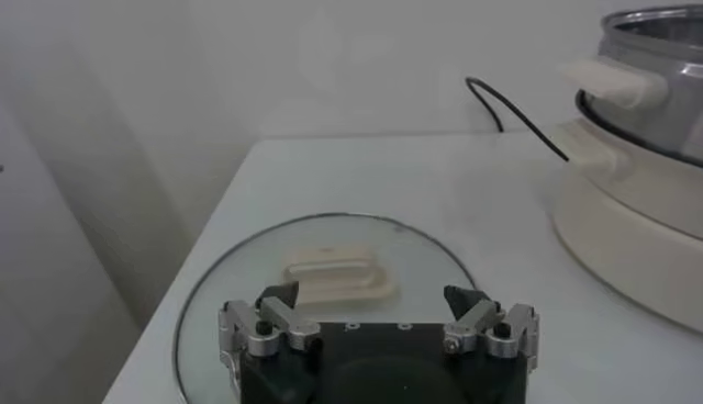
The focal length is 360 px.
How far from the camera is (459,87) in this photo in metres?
0.611

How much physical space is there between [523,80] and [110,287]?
846 millimetres

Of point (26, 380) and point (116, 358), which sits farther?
point (116, 358)

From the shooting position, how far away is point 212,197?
72.0cm

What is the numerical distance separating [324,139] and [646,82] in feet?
1.543

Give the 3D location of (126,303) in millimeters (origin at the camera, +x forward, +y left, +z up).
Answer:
(887, 561, -247)

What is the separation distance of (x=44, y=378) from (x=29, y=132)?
420mm

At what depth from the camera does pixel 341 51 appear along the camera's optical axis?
577 mm

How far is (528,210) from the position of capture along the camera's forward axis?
46.1cm

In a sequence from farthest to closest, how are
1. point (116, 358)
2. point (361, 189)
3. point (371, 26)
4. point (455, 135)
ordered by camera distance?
point (116, 358)
point (455, 135)
point (371, 26)
point (361, 189)

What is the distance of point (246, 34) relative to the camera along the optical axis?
0.563 metres

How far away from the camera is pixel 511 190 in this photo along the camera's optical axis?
501 mm

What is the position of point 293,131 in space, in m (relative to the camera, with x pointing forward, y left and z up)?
(0.651, 0.107, 0.130)

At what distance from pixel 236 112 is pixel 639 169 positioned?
569mm

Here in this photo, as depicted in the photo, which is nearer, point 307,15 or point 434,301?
point 434,301

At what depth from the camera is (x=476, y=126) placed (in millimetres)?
651

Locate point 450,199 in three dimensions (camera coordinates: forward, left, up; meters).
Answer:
(0.487, -0.131, 0.006)

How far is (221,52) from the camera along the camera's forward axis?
22.68 inches

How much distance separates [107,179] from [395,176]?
0.565 m

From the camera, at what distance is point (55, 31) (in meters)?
0.554

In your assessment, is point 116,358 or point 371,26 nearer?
point 371,26

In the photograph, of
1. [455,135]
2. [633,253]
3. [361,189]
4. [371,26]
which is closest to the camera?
[633,253]

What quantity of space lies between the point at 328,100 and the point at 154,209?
0.427m
